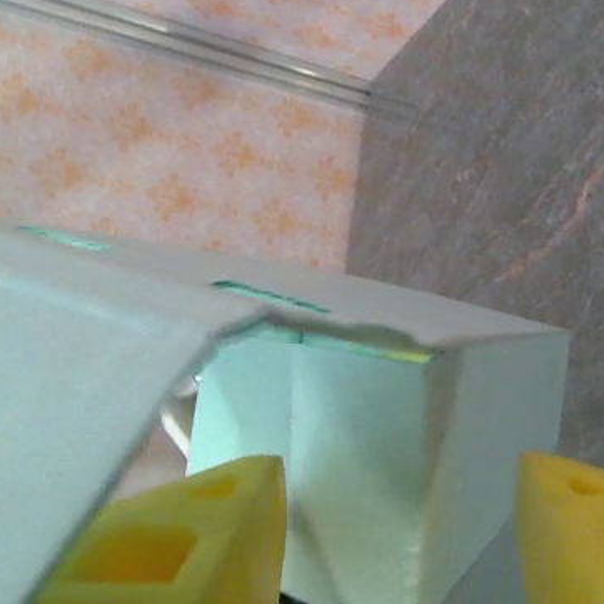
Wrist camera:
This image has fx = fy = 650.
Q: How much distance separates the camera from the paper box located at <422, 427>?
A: 0.115 metres
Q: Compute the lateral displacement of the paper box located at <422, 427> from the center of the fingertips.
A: 0.004 metres to the right
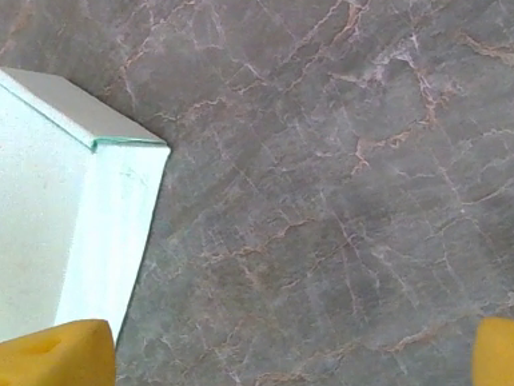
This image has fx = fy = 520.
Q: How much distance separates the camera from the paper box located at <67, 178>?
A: 0.236 metres
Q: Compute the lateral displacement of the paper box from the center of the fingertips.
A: 0.102 metres to the left
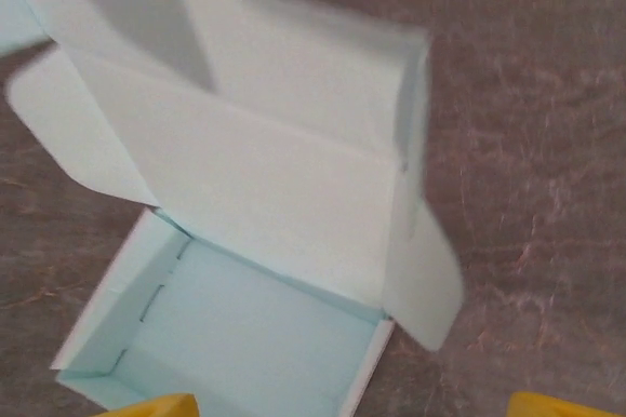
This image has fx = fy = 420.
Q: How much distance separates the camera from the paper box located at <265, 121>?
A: 0.137 metres
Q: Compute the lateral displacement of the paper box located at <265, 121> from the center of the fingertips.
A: 0.028 metres to the left
